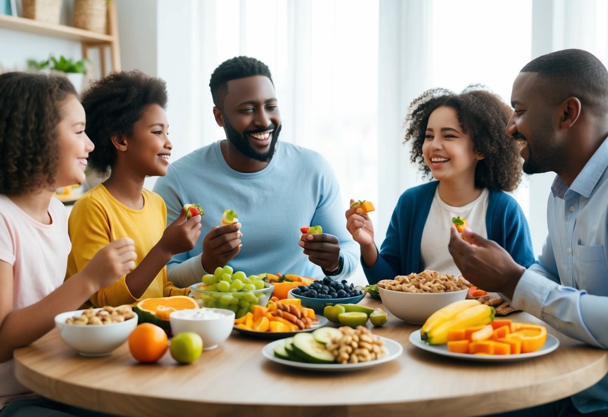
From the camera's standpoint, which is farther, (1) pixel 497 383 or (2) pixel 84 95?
(2) pixel 84 95

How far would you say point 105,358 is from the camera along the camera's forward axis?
1327mm

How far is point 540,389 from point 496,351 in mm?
140

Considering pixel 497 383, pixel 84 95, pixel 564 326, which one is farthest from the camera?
pixel 84 95

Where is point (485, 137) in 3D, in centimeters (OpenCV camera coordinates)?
(71, -28, 246)

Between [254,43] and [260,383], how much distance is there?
11.1ft

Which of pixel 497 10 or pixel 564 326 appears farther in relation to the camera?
pixel 497 10

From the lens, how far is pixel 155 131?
7.50 ft

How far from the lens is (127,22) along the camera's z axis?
4.30m

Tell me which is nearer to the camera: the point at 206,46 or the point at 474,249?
the point at 474,249

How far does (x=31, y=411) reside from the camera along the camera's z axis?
1477mm

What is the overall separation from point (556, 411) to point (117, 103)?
5.62ft

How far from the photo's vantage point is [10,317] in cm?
142

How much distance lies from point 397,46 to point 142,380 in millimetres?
3192

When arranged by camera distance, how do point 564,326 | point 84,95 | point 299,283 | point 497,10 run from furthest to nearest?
1. point 497,10
2. point 84,95
3. point 299,283
4. point 564,326

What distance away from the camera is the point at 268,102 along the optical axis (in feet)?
8.62

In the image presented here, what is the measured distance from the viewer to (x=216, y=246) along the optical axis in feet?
6.60

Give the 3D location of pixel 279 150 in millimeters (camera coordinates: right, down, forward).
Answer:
(-108, -257, 2789)

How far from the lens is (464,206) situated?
2.44 metres

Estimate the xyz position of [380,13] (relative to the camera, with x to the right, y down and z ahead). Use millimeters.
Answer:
(475, -1212, 3949)

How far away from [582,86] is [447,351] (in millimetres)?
772

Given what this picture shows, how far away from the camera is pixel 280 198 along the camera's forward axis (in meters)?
2.65

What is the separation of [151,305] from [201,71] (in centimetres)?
308
